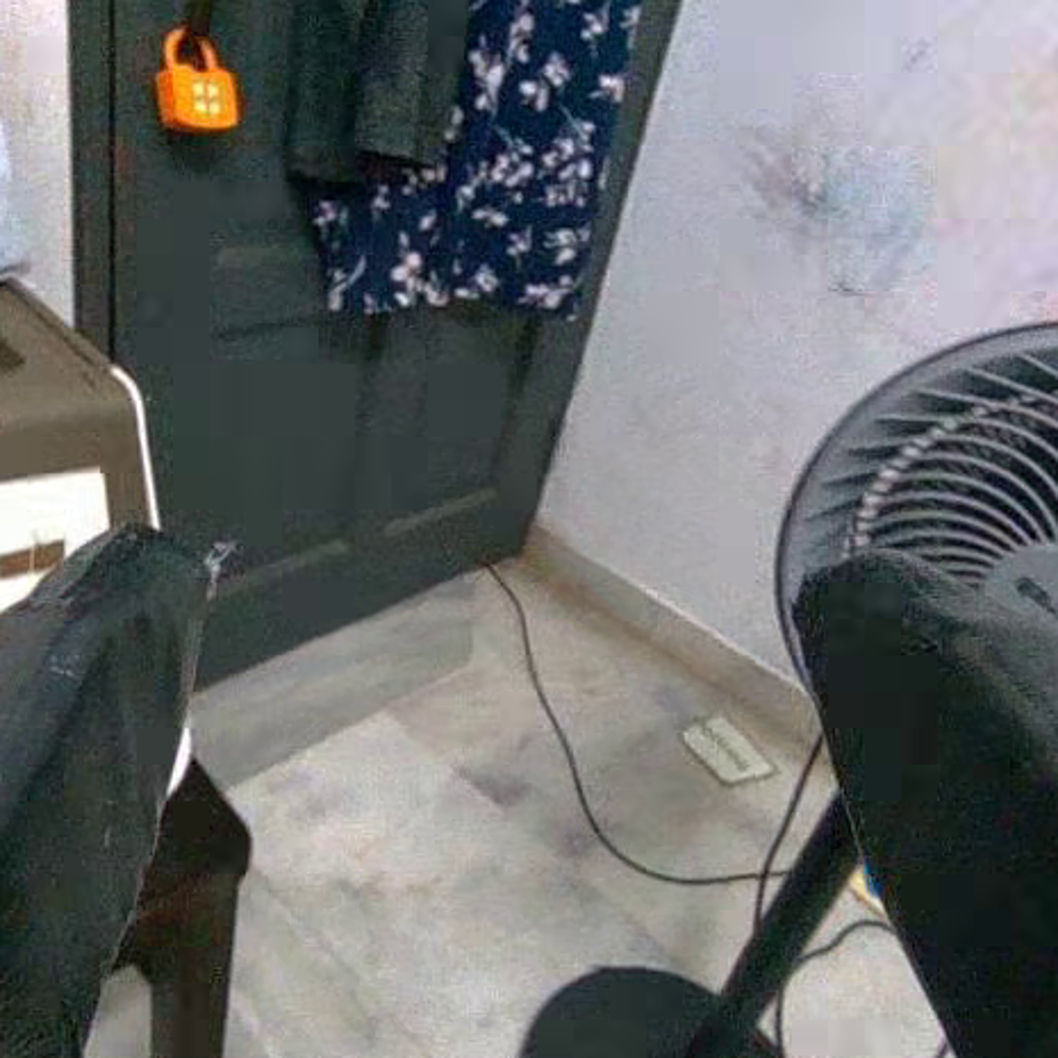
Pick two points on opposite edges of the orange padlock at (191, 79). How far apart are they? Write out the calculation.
Actual span: about 6.6 cm
Endpoints: (158, 79), (235, 79)
Apparent span = 235 - 158 = 77 px
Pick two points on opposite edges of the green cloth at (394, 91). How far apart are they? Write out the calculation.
Actual span: about 15.6 cm
Endpoints: (294, 91), (456, 91)
Apparent span = 456 - 294 = 162 px
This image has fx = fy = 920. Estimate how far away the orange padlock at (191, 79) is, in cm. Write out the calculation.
Depth = focal length * actual span / apparent span = 920 * 6.6 / 77 = 78.9 cm
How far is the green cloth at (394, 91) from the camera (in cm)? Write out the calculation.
Depth = focal length * actual span / apparent span = 920 * 15.6 / 162 = 88.6 cm
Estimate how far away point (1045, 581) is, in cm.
44.1
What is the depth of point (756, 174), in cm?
120.0
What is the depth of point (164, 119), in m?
0.799
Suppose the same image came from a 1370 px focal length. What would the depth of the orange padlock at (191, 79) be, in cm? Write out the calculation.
Depth = focal length * actual span / apparent span = 1370 * 6.6 / 77 = 117.4 cm
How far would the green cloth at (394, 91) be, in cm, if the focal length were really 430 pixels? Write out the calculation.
Depth = focal length * actual span / apparent span = 430 * 15.6 / 162 = 41.4 cm
